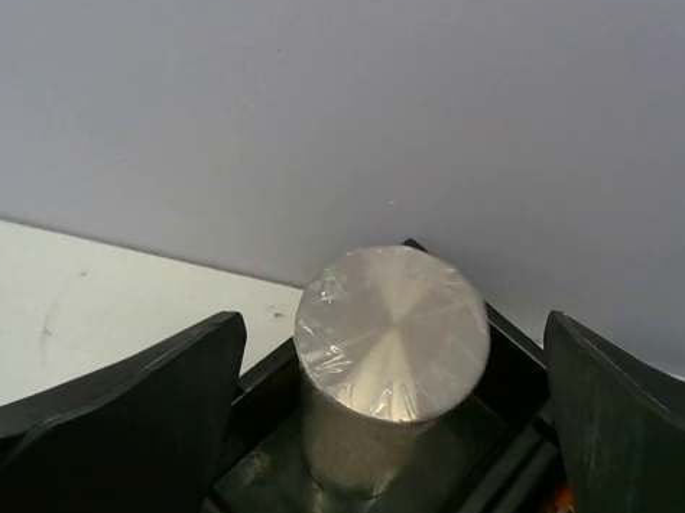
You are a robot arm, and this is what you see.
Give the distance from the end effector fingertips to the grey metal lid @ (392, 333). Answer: 1.5 inches
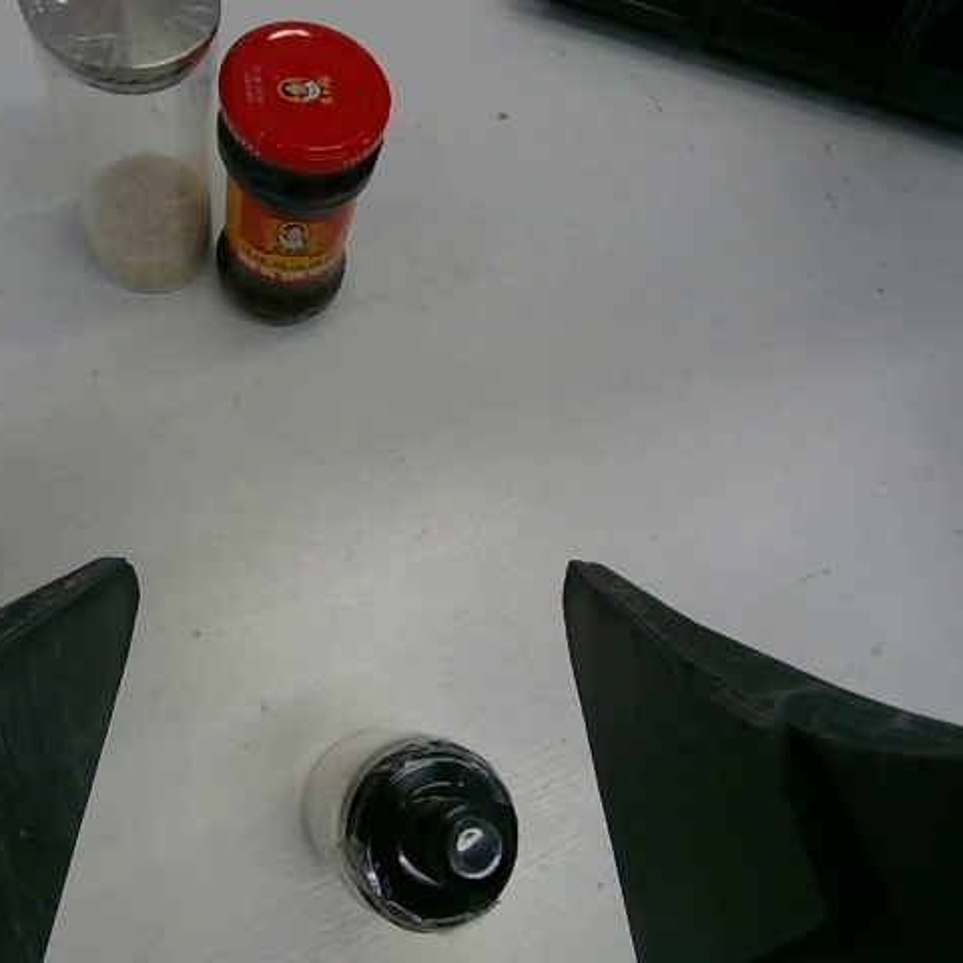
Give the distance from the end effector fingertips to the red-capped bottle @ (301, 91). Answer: 8.8 inches
